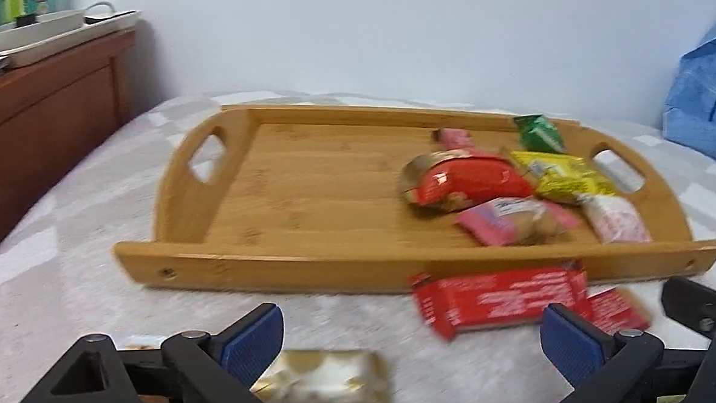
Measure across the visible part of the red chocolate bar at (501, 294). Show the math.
Physical span ≈ 2.7 cm
Edges: (500, 272), (503, 326)
Apparent span = √((503 - 500)² + (326 - 272)²) = 54 px
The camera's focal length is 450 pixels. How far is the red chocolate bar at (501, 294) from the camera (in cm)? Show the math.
Distance from the camera = focal length × physical span / apparent span = 450 × 2.7 / 54 = 22.5 cm
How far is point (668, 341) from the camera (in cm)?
21.9
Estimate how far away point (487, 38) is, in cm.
66.5
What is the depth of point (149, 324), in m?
0.201
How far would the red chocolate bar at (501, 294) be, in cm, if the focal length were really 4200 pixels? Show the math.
Distance from the camera = focal length × physical span / apparent span = 4200 × 2.7 / 54 = 210.0 cm
